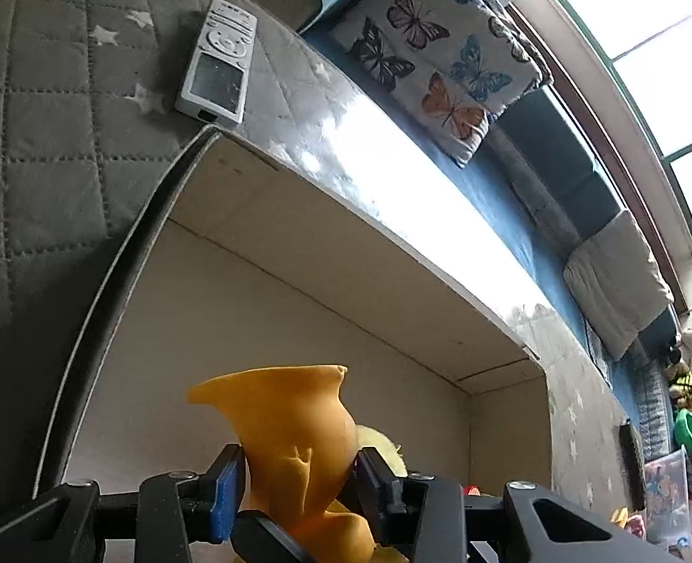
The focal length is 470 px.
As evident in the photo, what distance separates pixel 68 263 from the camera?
0.182 m

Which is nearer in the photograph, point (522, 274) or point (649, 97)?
point (522, 274)

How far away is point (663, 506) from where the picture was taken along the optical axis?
5.021 feet

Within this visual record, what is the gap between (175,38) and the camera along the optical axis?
0.297 metres

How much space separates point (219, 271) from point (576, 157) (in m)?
1.859

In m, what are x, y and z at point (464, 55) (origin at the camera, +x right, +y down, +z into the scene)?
(0.389, -0.731, 1.331)

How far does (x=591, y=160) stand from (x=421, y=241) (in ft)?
5.581

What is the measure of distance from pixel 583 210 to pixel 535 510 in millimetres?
2029

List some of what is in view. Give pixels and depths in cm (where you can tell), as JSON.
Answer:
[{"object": "orange rubber toy", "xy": [298, 449], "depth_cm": 12.2}, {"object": "butterfly cushion", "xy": [442, 44], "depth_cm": 131.2}, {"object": "white remote control", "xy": [217, 62], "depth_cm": 29.3}, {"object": "open white box", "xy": [186, 200]}]

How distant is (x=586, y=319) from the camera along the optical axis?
188.3 cm

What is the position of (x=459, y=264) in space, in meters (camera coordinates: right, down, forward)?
(0.107, -0.017, 0.431)

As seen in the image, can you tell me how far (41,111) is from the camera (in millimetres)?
199

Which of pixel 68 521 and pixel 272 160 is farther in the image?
pixel 272 160

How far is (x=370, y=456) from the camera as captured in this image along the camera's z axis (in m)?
0.128

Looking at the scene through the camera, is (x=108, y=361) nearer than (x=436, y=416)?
Yes

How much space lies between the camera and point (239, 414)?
0.422ft

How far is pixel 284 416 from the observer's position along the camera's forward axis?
126 millimetres

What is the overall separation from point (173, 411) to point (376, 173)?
0.280 meters
